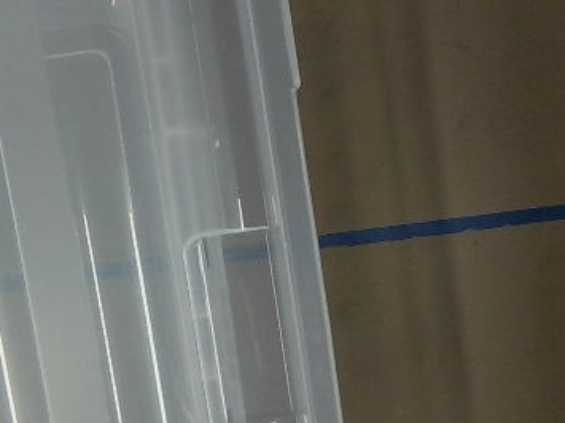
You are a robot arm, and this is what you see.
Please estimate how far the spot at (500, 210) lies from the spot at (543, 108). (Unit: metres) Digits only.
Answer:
0.071
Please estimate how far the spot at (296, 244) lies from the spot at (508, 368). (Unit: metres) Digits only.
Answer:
0.265
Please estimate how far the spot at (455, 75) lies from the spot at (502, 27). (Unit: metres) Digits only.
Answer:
0.042
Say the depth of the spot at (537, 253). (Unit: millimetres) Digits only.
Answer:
508
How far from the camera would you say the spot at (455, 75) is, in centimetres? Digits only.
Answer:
49.1
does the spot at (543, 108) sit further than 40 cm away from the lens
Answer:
Yes.
